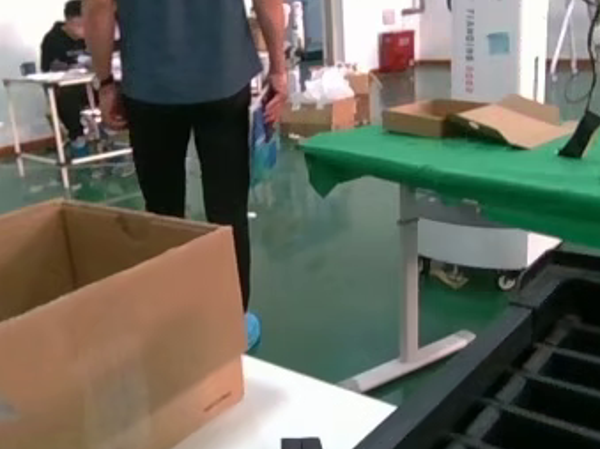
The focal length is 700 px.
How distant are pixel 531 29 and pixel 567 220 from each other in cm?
141.5

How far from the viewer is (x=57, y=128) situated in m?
4.497

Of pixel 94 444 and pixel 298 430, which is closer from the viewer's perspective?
pixel 94 444

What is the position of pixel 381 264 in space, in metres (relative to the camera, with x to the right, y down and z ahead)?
(0.326, 0.161, 2.857)

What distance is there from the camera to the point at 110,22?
1779 millimetres

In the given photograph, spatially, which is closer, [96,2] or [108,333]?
[108,333]

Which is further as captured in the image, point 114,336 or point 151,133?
point 151,133

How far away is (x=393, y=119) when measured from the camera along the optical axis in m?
1.722

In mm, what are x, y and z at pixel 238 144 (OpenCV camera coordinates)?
(-176, -226, 1937)

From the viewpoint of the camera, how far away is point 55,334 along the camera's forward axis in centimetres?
44.6

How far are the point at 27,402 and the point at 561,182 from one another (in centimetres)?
100.0

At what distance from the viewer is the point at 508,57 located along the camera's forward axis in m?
2.368

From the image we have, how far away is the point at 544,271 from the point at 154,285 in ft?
0.910

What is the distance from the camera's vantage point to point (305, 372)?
206.5 centimetres

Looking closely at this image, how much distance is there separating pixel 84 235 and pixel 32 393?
281 millimetres

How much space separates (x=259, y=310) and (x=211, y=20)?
1.117 metres

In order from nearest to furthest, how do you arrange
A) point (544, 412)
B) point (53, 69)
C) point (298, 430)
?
point (544, 412) < point (298, 430) < point (53, 69)

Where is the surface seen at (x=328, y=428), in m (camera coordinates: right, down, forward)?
(0.022, 0.169, 0.578)

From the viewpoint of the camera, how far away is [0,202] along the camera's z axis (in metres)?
4.045

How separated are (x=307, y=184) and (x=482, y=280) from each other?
169.0 cm

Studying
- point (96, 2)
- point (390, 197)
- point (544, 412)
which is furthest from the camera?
point (390, 197)

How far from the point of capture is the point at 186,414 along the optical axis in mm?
568

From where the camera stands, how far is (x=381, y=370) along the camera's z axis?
196.7 cm
